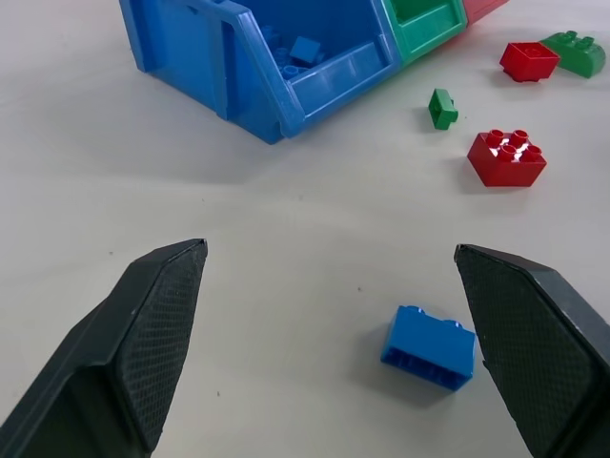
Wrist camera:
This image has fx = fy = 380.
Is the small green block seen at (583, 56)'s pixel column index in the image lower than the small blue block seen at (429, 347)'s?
no
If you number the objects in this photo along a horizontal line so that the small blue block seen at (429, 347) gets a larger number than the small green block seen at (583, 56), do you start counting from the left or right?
right
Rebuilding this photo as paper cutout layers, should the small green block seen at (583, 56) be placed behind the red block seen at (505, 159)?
yes
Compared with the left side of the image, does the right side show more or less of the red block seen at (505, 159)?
more
